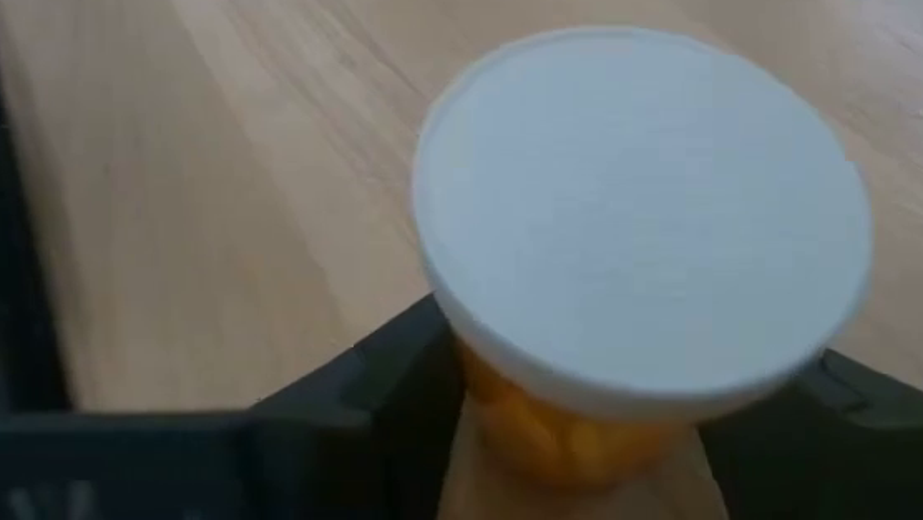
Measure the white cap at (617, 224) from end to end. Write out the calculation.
Physical size: about 4.5 cm
Endpoints: (417, 224), (870, 224)
Size in pixels = 870 - 417 = 453 px
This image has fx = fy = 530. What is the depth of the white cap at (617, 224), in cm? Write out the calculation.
Depth = focal length * physical size / size in pixels = 530 * 4.5 / 453 = 5.3 cm
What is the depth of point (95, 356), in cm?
10.5
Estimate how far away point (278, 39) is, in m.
0.163
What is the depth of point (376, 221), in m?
0.125
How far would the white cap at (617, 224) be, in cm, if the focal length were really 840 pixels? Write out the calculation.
Depth = focal length * physical size / size in pixels = 840 * 4.5 / 453 = 8.3 cm
